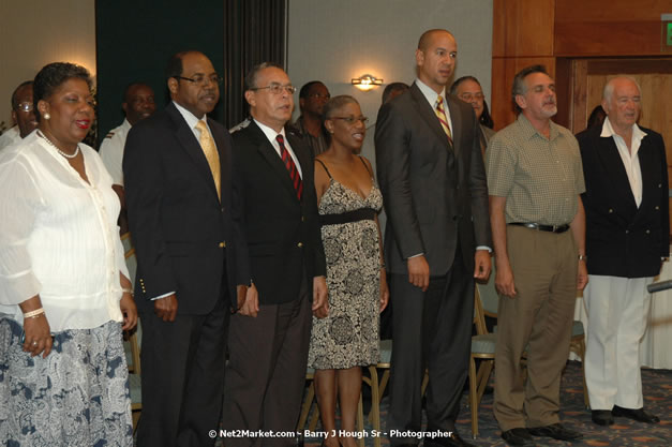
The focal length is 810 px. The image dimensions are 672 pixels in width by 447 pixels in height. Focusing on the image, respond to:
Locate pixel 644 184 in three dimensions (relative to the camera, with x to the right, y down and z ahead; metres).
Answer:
(1.82, -0.23, 4.79)

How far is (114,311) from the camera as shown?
289 centimetres

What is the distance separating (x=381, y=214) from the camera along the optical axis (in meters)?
5.41

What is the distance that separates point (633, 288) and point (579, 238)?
559 millimetres

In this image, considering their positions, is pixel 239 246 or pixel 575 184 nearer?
pixel 239 246

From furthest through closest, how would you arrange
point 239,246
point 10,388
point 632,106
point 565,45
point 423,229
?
point 565,45, point 632,106, point 423,229, point 239,246, point 10,388

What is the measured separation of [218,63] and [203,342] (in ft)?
21.4

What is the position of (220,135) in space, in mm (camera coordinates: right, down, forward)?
(-496, -377, 3484)

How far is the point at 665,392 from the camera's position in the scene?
5.43 meters

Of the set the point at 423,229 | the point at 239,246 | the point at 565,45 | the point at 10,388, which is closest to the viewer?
the point at 10,388

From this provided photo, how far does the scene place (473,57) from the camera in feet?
29.0

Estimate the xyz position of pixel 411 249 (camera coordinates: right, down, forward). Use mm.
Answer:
(364, 125, 3943)

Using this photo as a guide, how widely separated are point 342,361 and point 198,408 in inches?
30.7

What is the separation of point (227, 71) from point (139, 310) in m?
6.43

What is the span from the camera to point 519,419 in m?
4.36

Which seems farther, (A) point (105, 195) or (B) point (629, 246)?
(B) point (629, 246)

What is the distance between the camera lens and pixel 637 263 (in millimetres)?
4730

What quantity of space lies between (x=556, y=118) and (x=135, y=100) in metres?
4.52

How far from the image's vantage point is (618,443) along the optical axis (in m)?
4.34

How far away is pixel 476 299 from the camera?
4855mm

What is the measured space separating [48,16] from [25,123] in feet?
17.2

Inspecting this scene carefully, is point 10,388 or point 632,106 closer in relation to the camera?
point 10,388

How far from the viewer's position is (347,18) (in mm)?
9320
